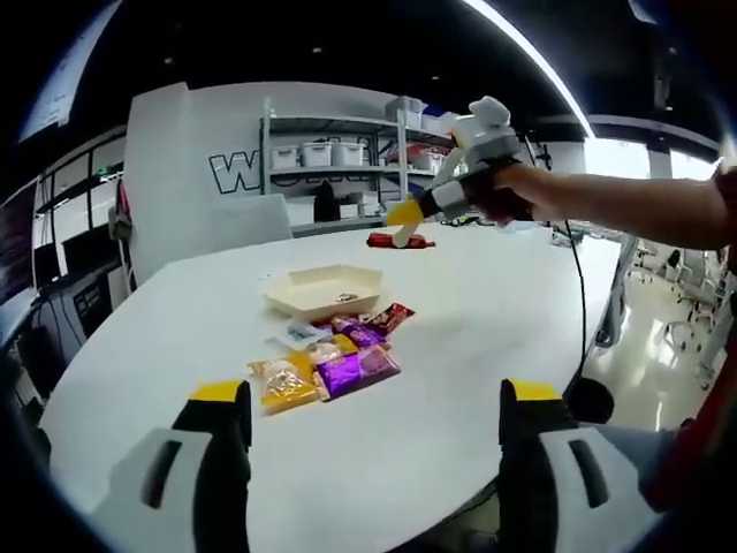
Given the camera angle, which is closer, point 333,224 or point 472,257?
point 472,257

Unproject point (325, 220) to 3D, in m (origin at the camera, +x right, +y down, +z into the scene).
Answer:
(-0.526, -0.616, 2.593)

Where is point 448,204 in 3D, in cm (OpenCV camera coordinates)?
(7.7, -7.4, 23.4)

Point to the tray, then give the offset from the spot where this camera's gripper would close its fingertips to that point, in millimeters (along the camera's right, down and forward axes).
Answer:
[323, 287], offset (-96, -29, 349)

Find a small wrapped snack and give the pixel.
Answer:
[347, 297]

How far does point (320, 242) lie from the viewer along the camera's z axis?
101.2 centimetres

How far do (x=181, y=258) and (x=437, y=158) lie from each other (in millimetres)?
3337

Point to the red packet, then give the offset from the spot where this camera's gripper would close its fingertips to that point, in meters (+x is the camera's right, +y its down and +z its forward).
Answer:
(381, 241), offset (0.013, -0.093, 0.169)

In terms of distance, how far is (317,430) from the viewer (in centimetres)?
16.9

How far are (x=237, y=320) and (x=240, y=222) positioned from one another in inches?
39.27

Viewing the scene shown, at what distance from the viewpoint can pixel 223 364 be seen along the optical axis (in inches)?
9.64

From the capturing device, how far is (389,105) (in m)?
2.63

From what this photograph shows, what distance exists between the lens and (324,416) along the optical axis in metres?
0.18

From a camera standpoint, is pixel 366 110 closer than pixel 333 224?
No

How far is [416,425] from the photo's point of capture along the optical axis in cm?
17.2

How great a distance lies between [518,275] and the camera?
0.50 metres

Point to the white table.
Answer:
[460, 333]

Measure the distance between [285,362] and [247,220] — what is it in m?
1.17

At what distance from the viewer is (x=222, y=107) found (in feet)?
6.11

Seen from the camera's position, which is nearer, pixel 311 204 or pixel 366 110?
pixel 311 204

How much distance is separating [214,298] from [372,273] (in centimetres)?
34.7
